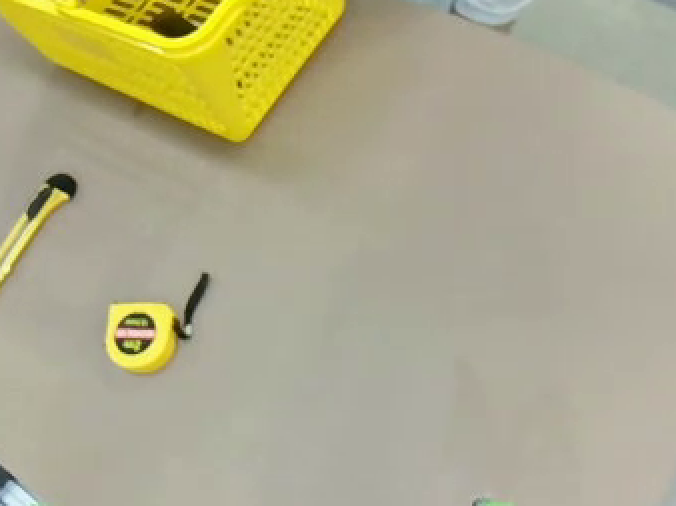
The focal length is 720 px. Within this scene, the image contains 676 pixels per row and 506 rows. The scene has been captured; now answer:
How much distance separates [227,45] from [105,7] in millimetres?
320

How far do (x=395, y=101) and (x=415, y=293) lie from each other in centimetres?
19.3

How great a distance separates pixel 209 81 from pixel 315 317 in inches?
8.26

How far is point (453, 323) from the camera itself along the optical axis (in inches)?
22.90

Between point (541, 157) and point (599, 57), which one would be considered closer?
point (541, 157)

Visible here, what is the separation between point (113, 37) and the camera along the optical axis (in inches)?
20.50

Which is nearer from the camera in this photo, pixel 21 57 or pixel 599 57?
pixel 21 57

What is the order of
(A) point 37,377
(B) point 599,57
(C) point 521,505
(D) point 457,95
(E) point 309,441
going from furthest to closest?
1. (B) point 599,57
2. (D) point 457,95
3. (A) point 37,377
4. (E) point 309,441
5. (C) point 521,505

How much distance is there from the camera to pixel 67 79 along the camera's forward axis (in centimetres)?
74.8

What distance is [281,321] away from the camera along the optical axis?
0.601 metres

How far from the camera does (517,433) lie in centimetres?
53.9

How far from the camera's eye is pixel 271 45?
0.603 metres

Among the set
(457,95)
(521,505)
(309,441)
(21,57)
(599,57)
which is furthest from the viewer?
(599,57)

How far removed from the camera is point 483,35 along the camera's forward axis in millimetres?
696

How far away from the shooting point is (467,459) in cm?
53.6

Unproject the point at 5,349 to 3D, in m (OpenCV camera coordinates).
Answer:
(-0.308, 0.087, 0.622)

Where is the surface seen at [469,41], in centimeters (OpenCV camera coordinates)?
(13.2, -21.0, 69.5)

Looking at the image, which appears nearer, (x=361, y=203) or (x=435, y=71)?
(x=361, y=203)

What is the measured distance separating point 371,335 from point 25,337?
1.042 feet

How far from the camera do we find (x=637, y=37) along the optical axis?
1.803m

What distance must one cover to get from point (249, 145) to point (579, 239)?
1.023 ft

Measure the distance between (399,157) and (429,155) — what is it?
27 millimetres

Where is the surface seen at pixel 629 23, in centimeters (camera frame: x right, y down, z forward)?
(80.3, -63.1, 182.2)
